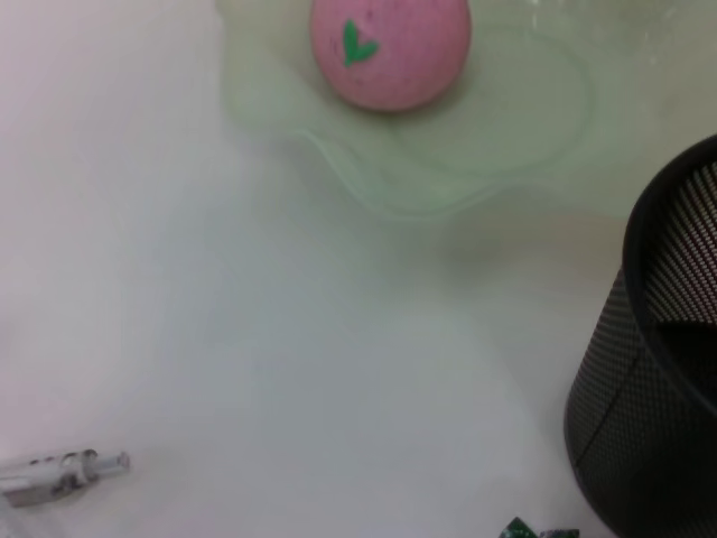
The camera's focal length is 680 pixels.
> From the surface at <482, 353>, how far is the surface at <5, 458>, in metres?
about 0.172m
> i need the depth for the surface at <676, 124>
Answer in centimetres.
about 28.6cm
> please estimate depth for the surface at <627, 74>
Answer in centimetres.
about 30.2cm
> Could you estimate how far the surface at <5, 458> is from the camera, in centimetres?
about 24.1cm
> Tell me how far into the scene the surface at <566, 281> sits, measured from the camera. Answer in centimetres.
about 25.4cm
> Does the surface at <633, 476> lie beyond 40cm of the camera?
no
